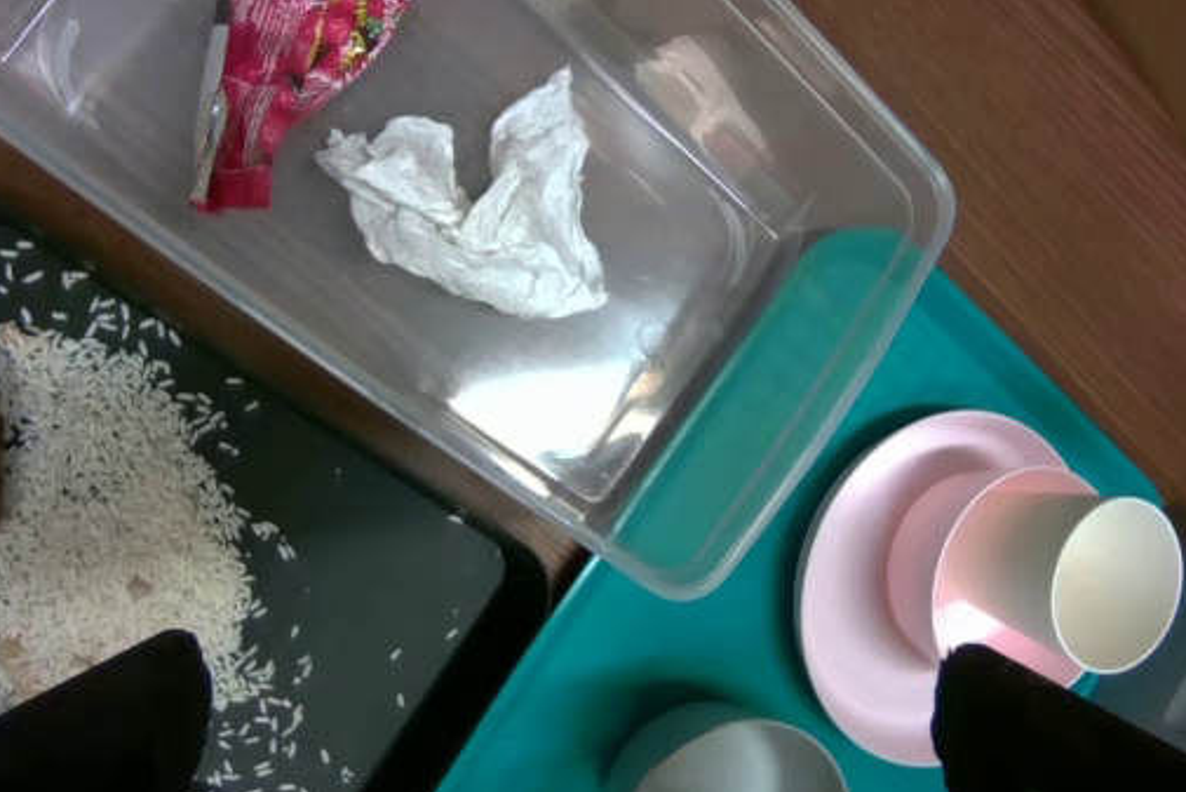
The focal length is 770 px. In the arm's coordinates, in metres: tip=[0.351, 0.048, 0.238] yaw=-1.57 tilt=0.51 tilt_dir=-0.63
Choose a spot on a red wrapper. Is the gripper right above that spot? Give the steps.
Red wrapper: pixel (304, 29)
Spot straight below the gripper: (396, 453)
Offset right in the image ~ -0.037 m
Offset up in the image ~ 0.160 m
Image right, in the arm's axes = (cos(yaw), sin(yaw)) = (cos(-1.57), sin(-1.57)) = (0.001, -1.000)
Image up, in the arm's axes = (-sin(yaw), cos(yaw)) = (1.000, 0.001)
Move = offset right * image right + offset up * image up = -0.037 * (0.001, -1.000) + 0.160 * (1.000, 0.001) = (0.160, 0.037) m
New position = tip + move = (0.351, 0.048) + (0.160, 0.037) = (0.511, 0.085) m
Distance to move = sqrt(0.160**2 + 0.037**2) = 0.164 m
Lined up (within 0.02 m)? 0.164 >= 0.02, so no
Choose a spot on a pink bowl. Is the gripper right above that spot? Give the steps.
Pink bowl: pixel (940, 621)
Spot straight below the gripper: (396, 453)
Offset right in the image ~ 0.249 m
Offset up in the image ~ -0.081 m
Image right, in the arm's axes = (cos(yaw), sin(yaw)) = (cos(-1.57), sin(-1.57)) = (0.001, -1.000)
Image up, in the arm's axes = (-sin(yaw), cos(yaw)) = (1.000, 0.001)
Move = offset right * image right + offset up * image up = 0.249 * (0.001, -1.000) + (-0.081) * (1.000, 0.001) = (-0.081, -0.249) m
New position = tip + move = (0.351, 0.048) + (-0.081, -0.249) = (0.270, -0.201) m
Distance to move = sqrt((-0.081)**2 + (-0.249)**2) = 0.262 m
Lined up (within 0.02 m)? 0.262 >= 0.02, so no
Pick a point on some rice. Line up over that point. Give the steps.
Rice: pixel (120, 515)
Spot straight below the gripper: (396, 453)
Offset right in the image ~ -0.105 m
Offset up in the image ~ -0.021 m
Image right, in the arm's axes = (cos(yaw), sin(yaw)) = (cos(-1.57), sin(-1.57)) = (0.001, -1.000)
Image up, in the arm's axes = (-sin(yaw), cos(yaw)) = (1.000, 0.001)
Move = offset right * image right + offset up * image up = -0.105 * (0.001, -1.000) + (-0.021) * (1.000, 0.001) = (-0.021, 0.105) m
New position = tip + move = (0.351, 0.048) + (-0.021, 0.105) = (0.330, 0.153) m
Distance to move = sqrt((-0.021)**2 + 0.105**2) = 0.107 m
Lined up before moving (within 0.02 m)? 0.107 >= 0.02, so no
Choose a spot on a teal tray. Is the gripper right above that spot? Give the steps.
Teal tray: pixel (632, 652)
Spot straight below the gripper: (396, 453)
Offset right in the image ~ 0.109 m
Offset up in the image ~ -0.096 m
Image right, in the arm's axes = (cos(yaw), sin(yaw)) = (cos(-1.57), sin(-1.57)) = (0.001, -1.000)
Image up, in the arm's axes = (-sin(yaw), cos(yaw)) = (1.000, 0.001)
Move = offset right * image right + offset up * image up = 0.109 * (0.001, -1.000) + (-0.096) * (1.000, 0.001) = (-0.096, -0.109) m
New position = tip + move = (0.351, 0.048) + (-0.096, -0.109) = (0.255, -0.061) m
Distance to move = sqrt((-0.096)**2 + (-0.109)**2) = 0.145 m
Lined up (within 0.02 m)? 0.145 >= 0.02, so no
